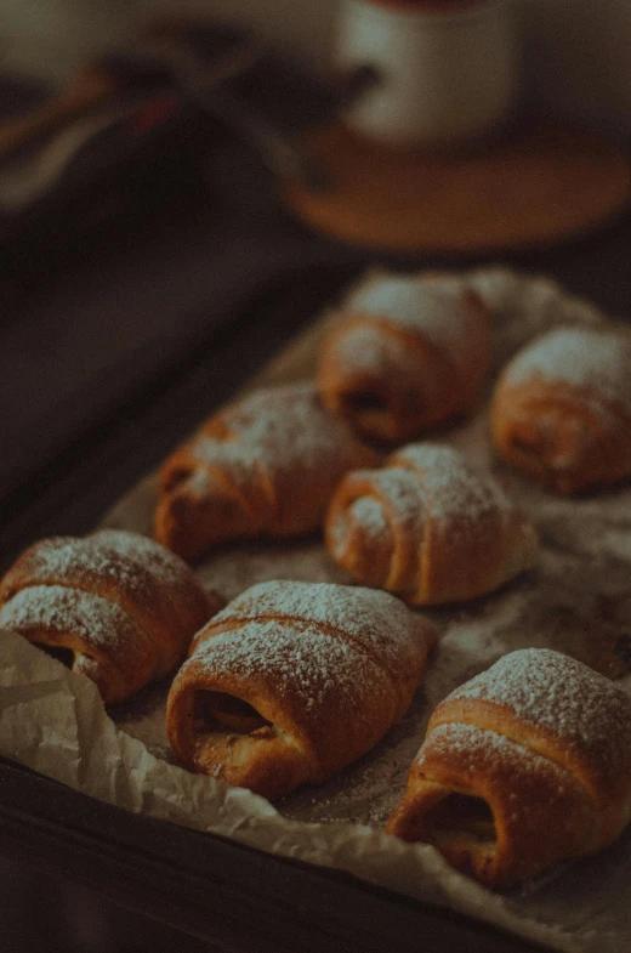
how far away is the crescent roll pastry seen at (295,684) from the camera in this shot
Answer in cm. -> ~50.0 centimeters
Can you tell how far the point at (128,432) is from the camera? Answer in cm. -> ~66.5 centimeters
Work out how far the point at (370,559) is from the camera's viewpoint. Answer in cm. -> ~58.3 centimeters
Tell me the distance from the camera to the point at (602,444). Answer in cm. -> ~62.9 centimeters
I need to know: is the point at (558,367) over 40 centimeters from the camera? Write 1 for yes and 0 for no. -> 1
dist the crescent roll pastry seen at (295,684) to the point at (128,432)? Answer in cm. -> ~19.5 centimeters
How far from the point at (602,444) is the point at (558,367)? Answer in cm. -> ~3.9 centimeters
